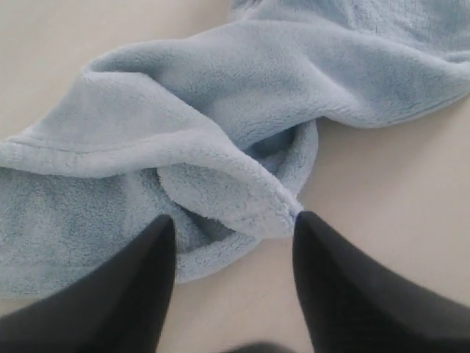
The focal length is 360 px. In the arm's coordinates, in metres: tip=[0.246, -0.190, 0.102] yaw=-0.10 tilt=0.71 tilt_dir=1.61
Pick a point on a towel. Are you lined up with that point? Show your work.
Towel: pixel (193, 129)
Where the gripper would land if lowered straight down: (258, 272)
Gap right in the image ≈ -0.033 m
Gap up in the image ≈ 0.076 m
Image right, in the arm's axes = (cos(yaw), sin(yaw)) = (cos(-0.10), sin(-0.10)) = (0.995, -0.100)
Image up, in the arm's axes = (-sin(yaw), cos(yaw)) = (0.100, 0.995)
Move = gap right × image right + gap up × image up = -0.033 × (0.995, -0.100) + 0.076 × (0.100, 0.995) = (-0.025, 0.079) m
Goal = tip + move = (0.246, -0.190) + (-0.025, 0.079) = (0.221, -0.111) m
Distance to move = √((-0.025)² + 0.079²) = 0.083 m
Lined up (within 0.02 m)? 0.083 ≥ 0.02, so no
